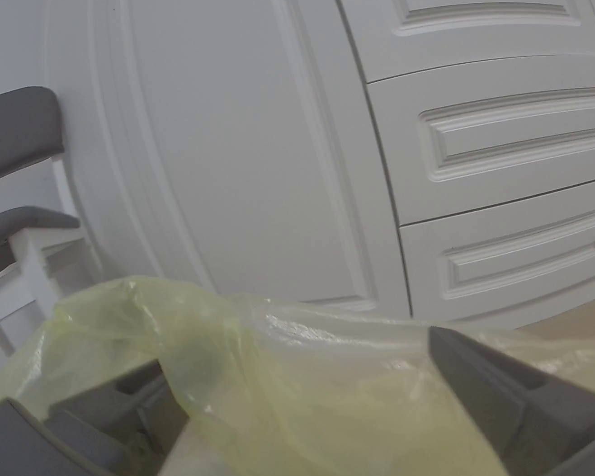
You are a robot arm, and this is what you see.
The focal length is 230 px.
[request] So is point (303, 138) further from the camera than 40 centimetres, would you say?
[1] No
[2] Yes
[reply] 1
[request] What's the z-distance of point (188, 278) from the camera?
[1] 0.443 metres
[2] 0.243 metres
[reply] 1
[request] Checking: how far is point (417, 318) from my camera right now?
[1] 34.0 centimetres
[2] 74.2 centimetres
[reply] 1
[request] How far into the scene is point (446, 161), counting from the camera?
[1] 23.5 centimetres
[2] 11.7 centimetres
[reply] 1
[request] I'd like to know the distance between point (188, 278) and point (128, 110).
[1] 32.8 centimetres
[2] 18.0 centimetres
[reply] 1
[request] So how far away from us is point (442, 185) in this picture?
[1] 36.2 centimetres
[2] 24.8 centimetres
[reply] 2
